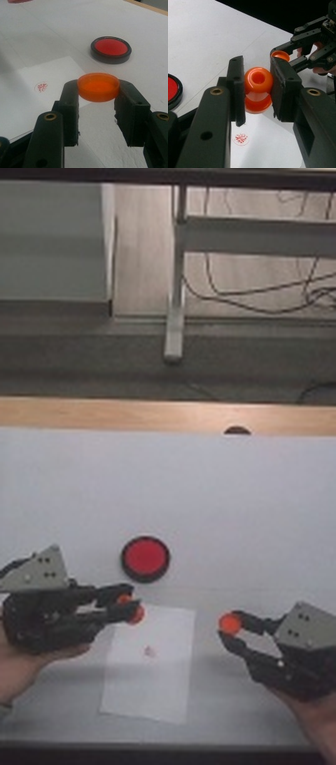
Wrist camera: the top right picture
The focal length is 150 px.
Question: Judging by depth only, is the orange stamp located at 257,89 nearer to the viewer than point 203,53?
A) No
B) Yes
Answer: B)

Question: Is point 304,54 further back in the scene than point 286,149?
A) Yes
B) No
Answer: A)

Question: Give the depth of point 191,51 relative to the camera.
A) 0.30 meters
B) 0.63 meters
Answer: A)

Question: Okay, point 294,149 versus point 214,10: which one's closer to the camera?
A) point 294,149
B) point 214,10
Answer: A)

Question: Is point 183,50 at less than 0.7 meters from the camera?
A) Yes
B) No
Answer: A)

